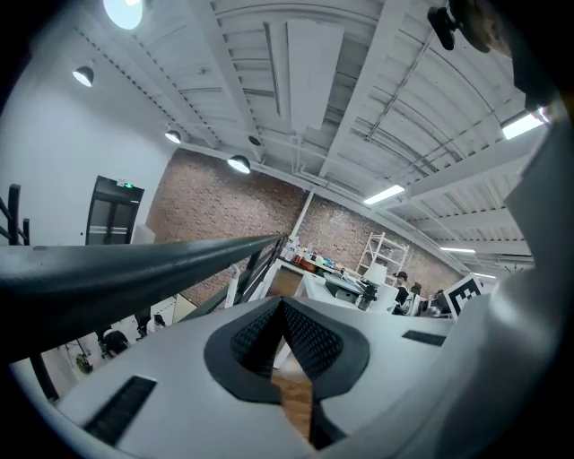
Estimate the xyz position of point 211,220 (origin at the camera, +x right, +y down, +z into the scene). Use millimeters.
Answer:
(-2265, -182, 3894)

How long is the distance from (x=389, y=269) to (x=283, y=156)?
472.0cm

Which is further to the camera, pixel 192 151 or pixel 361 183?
pixel 192 151

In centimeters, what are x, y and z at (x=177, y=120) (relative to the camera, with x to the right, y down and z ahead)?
(-346.9, -342.7, 298.8)

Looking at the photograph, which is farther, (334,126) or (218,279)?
(218,279)

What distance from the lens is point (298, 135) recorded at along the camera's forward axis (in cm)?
213.7

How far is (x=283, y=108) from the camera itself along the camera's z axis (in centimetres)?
160.9

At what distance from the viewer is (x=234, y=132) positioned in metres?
3.205

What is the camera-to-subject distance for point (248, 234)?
3.855m

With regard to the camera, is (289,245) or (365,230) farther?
(365,230)

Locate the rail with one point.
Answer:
[135, 270]

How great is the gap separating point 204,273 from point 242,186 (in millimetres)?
4102

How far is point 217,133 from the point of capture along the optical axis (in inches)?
138.29

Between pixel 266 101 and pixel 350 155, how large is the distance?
1921 millimetres

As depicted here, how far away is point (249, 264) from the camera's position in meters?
0.782

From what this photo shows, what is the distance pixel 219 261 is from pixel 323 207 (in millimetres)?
3804

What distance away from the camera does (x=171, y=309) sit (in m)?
3.246

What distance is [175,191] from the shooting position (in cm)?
398.9
